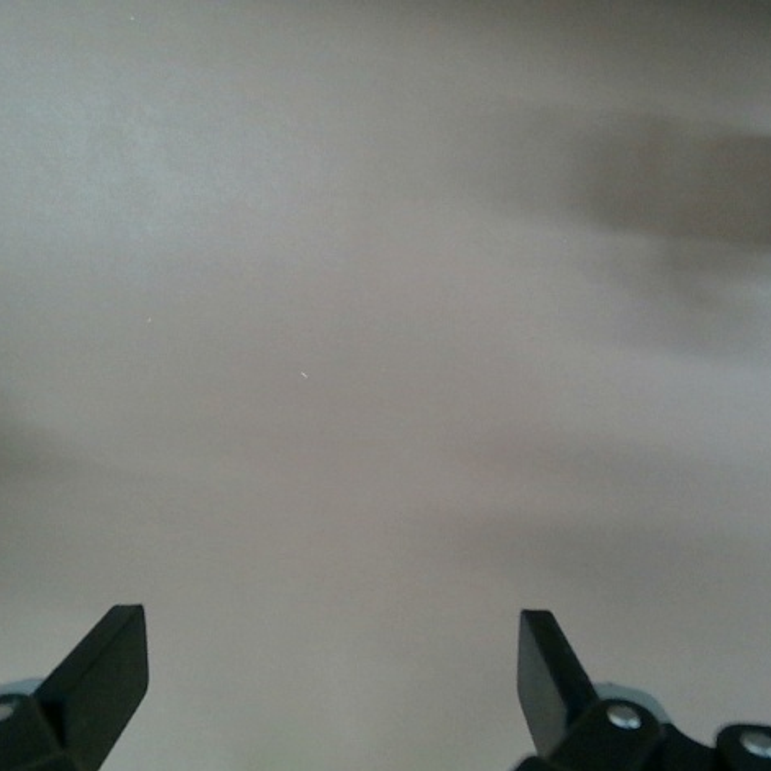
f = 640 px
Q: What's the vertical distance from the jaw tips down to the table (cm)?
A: 43.8 centimetres
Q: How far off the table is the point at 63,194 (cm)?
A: 0.0 centimetres
